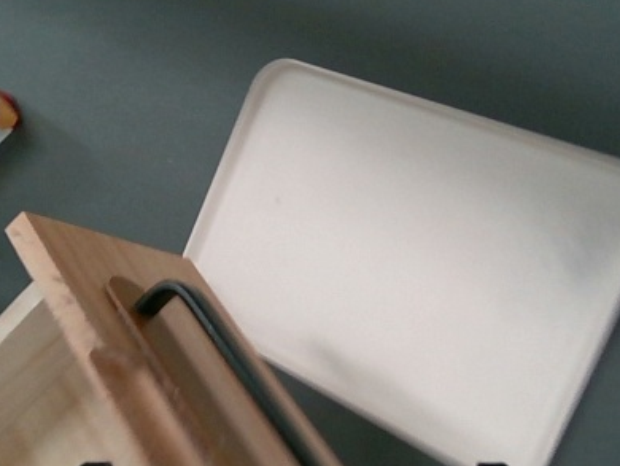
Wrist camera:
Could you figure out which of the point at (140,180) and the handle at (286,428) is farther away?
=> The point at (140,180) is the farther one.
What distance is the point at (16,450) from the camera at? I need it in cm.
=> Its depth is about 36.9 centimetres.
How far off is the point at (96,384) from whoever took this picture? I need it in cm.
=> It's roughly 22.0 centimetres from the lens.
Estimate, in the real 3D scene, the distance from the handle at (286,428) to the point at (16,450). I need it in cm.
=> The distance is about 22.7 centimetres.
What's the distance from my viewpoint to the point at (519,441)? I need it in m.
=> The depth is 0.479 metres.
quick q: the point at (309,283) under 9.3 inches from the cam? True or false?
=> False
